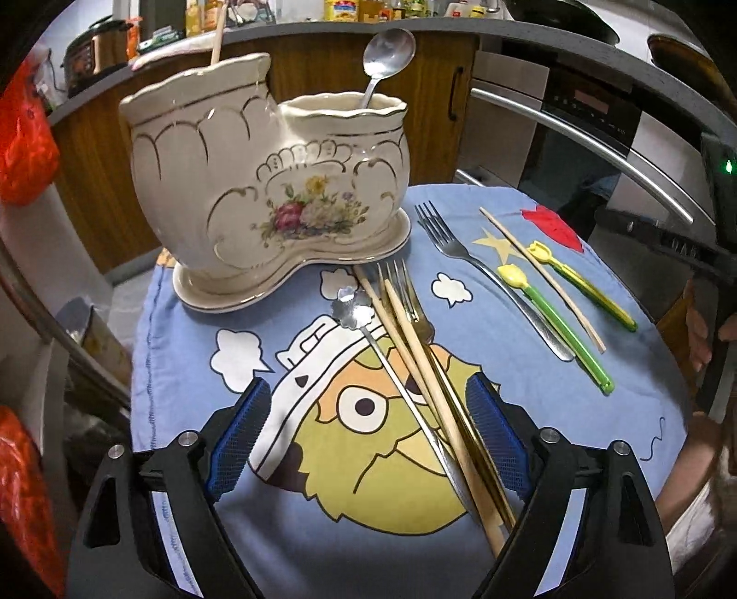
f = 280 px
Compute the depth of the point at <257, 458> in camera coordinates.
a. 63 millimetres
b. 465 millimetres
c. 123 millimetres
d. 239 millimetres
c.
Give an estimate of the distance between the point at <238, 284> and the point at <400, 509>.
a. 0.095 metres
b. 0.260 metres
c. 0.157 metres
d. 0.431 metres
c.
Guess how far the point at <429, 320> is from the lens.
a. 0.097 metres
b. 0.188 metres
b.
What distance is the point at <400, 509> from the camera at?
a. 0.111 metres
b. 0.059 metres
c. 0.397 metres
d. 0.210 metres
a.
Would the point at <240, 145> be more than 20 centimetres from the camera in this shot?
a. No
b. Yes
a.
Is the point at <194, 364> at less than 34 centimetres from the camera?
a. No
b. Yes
b.
